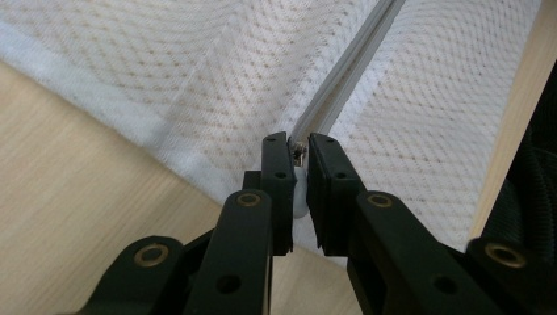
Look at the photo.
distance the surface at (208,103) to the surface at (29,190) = 8 centimeters
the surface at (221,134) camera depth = 13 centimeters
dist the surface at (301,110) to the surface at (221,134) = 4 centimeters
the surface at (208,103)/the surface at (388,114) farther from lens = The surface at (388,114)
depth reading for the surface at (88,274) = 11 centimeters
